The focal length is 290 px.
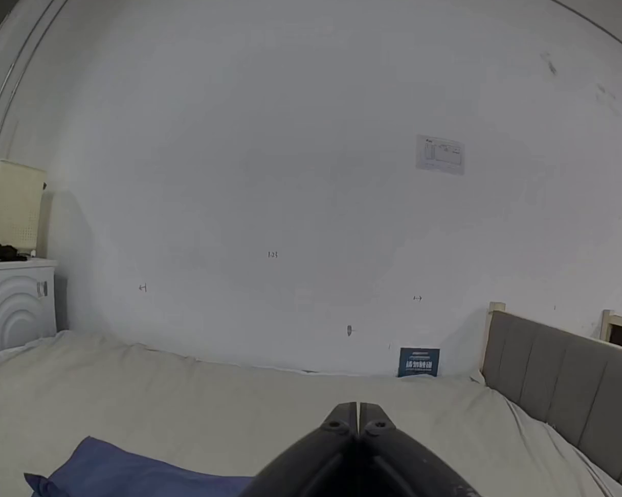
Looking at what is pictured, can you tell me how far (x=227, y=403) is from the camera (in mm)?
759

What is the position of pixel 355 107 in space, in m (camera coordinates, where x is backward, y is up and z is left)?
(-1.194, 0.632, -0.176)

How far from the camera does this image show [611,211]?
101.2cm

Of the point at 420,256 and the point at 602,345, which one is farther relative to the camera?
the point at 420,256

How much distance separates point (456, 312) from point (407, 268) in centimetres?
28.9

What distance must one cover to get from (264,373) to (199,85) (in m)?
1.38

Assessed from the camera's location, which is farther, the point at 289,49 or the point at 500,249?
the point at 289,49

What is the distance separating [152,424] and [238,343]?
2.003 ft

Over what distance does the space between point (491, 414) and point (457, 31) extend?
1813 millimetres

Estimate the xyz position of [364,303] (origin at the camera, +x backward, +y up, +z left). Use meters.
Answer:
(-1.137, -0.220, -0.213)

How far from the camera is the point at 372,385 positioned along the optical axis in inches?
37.52

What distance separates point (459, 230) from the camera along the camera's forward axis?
3.651ft

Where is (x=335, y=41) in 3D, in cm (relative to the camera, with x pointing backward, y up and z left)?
(-122.6, 103.8, -7.2)

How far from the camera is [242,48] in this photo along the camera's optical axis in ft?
4.18

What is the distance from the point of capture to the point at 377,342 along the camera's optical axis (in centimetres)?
112.0

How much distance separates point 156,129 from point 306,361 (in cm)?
133.2

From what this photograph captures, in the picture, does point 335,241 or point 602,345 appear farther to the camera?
point 335,241

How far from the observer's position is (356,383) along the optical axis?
0.98m

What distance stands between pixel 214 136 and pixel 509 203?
4.524 feet

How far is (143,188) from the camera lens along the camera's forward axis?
1.28m

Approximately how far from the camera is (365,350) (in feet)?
3.69
